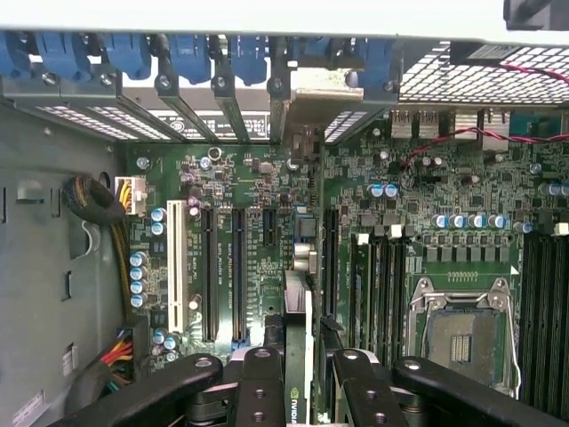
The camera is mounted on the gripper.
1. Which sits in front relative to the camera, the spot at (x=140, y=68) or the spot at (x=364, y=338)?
The spot at (x=140, y=68)
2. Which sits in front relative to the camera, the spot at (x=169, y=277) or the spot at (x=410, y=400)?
The spot at (x=410, y=400)
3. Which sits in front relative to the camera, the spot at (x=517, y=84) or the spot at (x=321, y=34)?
The spot at (x=321, y=34)
